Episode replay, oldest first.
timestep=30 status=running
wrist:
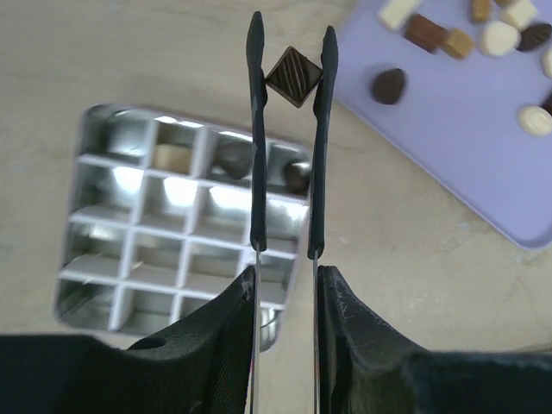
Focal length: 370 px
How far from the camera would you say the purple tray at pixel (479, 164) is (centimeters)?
around 35.6 centimetres

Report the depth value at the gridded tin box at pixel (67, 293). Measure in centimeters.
around 31.7 centimetres

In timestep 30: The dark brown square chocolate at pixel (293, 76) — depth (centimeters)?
around 15.7 centimetres

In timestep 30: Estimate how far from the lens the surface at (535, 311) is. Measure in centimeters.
around 38.6 centimetres

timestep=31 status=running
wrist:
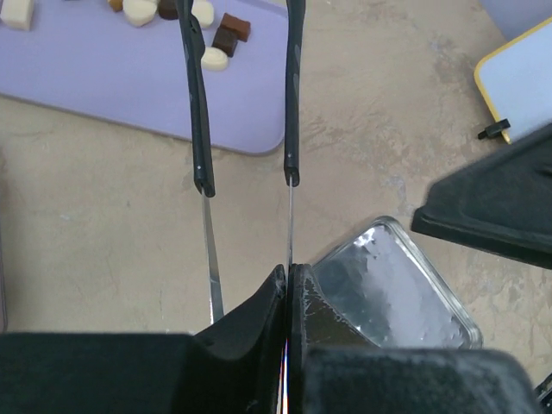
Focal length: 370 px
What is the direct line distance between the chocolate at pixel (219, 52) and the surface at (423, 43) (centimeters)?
around 31.0 centimetres

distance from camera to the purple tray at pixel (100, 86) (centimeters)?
around 40.4 centimetres

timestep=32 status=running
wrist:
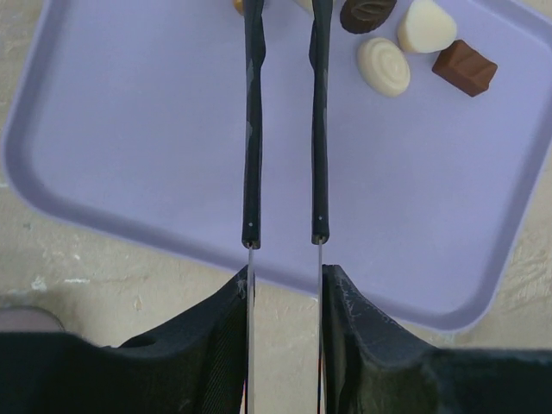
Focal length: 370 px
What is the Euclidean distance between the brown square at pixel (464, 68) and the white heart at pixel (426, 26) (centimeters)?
around 3.6 centimetres

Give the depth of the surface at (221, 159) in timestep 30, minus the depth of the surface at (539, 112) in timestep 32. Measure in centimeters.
8.0 centimetres

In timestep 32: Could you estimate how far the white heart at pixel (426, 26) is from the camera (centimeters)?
around 21.1 centimetres

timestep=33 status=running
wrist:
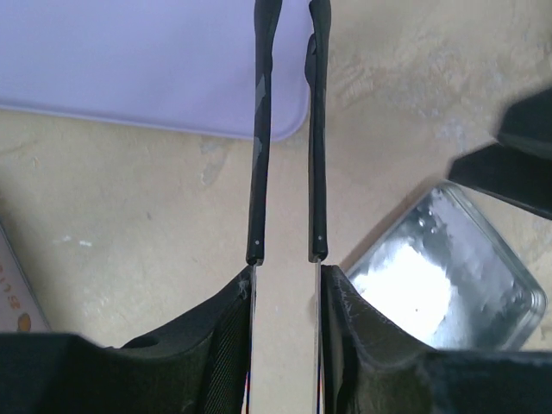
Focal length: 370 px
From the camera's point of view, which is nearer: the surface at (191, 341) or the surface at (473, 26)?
the surface at (191, 341)

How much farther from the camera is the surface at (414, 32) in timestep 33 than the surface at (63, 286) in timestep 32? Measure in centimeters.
12.7 centimetres

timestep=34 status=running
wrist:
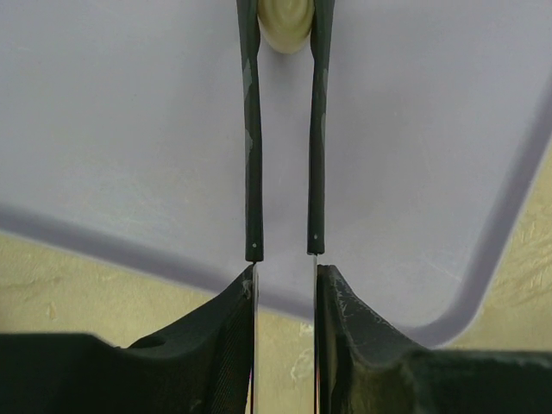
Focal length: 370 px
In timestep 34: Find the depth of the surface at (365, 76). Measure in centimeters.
around 18.2 centimetres

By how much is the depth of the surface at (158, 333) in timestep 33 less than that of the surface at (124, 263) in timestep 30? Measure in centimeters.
22.3 centimetres

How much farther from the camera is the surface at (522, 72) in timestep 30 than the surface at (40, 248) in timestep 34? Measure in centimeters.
15.5 centimetres

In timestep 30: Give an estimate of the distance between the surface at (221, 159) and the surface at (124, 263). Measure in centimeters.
around 11.3 centimetres

